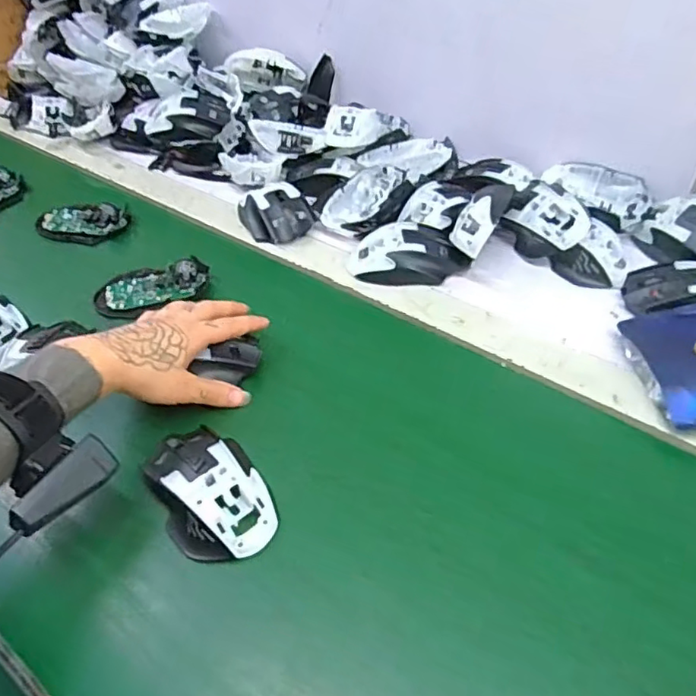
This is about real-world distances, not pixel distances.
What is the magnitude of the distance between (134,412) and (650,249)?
529mm

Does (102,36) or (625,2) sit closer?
(625,2)

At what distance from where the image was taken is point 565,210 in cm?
60.5

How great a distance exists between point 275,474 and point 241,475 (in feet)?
0.12

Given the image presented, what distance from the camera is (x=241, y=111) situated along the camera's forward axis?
81.7cm

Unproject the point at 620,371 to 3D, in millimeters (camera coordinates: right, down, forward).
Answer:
(232, 20, 521)

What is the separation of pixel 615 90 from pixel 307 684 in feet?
2.06

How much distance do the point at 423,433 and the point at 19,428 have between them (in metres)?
0.29

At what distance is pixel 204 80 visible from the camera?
85.0cm

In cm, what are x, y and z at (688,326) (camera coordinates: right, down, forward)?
(28.3, -1.8, 51.0)

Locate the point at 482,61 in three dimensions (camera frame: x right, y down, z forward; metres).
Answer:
(0.157, -0.337, 0.706)

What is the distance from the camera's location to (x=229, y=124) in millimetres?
786

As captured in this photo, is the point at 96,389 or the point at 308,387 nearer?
the point at 96,389

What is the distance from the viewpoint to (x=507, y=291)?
600mm

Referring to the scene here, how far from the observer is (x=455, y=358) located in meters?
0.54

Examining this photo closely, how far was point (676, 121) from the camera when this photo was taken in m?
0.61

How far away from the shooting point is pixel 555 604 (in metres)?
0.39

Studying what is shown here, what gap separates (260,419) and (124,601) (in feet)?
0.56

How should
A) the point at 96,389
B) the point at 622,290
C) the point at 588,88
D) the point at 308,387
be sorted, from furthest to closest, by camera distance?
the point at 588,88 > the point at 622,290 > the point at 308,387 > the point at 96,389

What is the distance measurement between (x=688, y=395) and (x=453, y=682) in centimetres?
27.4

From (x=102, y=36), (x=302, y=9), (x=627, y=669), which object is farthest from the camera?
(x=102, y=36)

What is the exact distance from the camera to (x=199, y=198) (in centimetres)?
74.3

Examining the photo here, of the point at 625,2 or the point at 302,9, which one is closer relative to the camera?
the point at 625,2
